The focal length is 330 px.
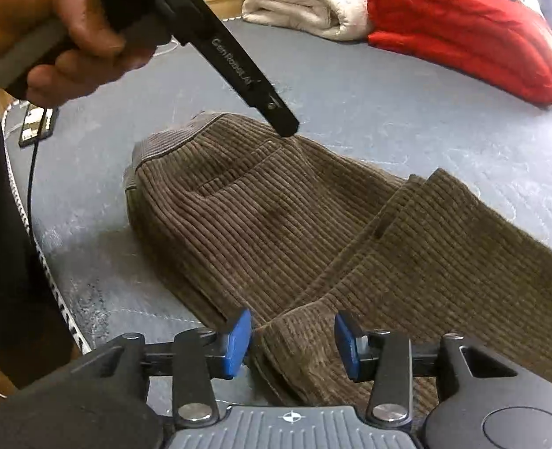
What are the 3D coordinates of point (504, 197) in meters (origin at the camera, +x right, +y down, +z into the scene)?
(0.297, -0.039, 0.357)

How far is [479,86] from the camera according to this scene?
2.109ft

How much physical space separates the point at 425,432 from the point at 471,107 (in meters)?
0.682

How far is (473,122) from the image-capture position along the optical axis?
0.504 meters

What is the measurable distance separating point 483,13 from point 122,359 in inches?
34.47

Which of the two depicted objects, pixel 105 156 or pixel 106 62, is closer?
pixel 106 62

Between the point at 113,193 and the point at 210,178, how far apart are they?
0.499 ft

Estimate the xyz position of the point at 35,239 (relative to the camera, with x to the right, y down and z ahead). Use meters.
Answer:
(-0.295, 0.014, 0.324)

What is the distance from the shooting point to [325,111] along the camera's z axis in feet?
1.712

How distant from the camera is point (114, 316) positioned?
0.255m

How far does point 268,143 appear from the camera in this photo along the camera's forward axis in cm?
32.6

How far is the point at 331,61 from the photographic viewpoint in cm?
72.7

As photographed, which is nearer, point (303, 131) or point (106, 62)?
point (106, 62)

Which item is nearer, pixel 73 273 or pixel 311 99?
pixel 73 273

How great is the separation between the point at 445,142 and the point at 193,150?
368 mm

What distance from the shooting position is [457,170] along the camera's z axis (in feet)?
1.311

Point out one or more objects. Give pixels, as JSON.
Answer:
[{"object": "black cable", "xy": [32, 163]}]

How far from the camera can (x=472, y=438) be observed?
0.141 feet
